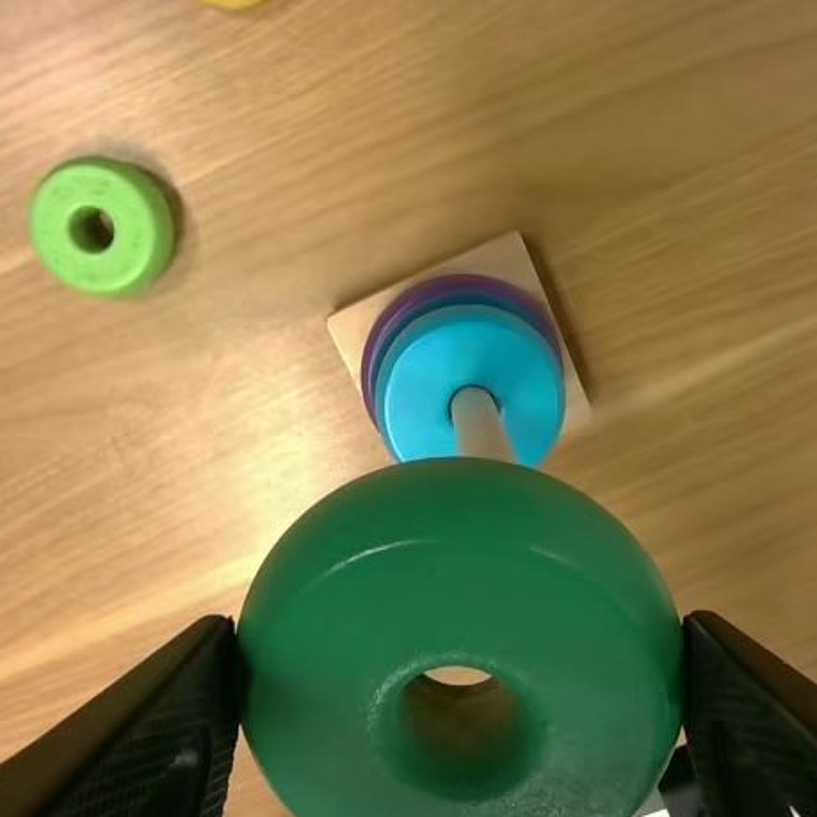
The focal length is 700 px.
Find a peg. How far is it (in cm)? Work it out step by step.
Pixel: (477, 428)
Edge pixels: (454, 430), (500, 422)
Size in the image = √((500 - 454)² + (430 - 422)²) = 47 px
Real size ≈ 1.3 cm
Depth = focal length × real size / size in the image = 700 × 1.3 / 47 = 19.4 cm
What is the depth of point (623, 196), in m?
0.284
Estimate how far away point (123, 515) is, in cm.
31.5
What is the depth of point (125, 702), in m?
0.066
